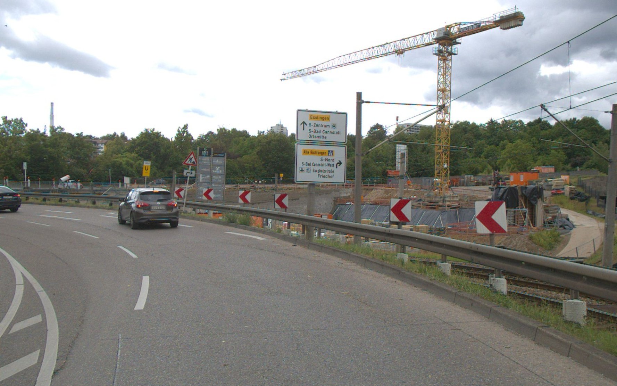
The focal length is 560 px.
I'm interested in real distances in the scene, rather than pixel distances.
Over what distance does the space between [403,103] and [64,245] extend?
38.4ft

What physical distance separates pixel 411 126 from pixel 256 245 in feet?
23.5

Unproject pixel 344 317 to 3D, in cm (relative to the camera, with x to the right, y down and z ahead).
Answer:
(45, 146, 694)

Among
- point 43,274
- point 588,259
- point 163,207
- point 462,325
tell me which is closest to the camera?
point 462,325

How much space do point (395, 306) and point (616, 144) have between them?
1689 centimetres

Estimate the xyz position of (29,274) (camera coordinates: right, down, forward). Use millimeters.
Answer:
(-5295, 1485, 10668)

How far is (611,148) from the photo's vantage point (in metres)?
20.7

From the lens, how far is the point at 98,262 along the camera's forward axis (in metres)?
12.5

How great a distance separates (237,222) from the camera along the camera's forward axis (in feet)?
75.5

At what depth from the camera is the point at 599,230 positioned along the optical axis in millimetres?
64988

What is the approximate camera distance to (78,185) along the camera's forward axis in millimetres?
79822

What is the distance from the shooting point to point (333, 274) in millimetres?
10474

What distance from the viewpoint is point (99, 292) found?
876 cm

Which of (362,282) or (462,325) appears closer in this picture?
(462,325)

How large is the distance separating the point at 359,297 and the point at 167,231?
1444 cm

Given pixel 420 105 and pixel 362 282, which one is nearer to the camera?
pixel 362 282

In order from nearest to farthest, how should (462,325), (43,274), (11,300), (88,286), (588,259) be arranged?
(462,325) < (588,259) < (11,300) < (88,286) < (43,274)

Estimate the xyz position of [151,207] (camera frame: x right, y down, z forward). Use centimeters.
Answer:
(-591, 51, 2114)

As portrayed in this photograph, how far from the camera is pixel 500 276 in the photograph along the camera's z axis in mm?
21440

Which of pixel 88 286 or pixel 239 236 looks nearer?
pixel 88 286

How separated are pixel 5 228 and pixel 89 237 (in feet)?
19.8

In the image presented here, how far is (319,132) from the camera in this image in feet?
60.9

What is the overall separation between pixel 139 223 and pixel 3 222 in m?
8.81
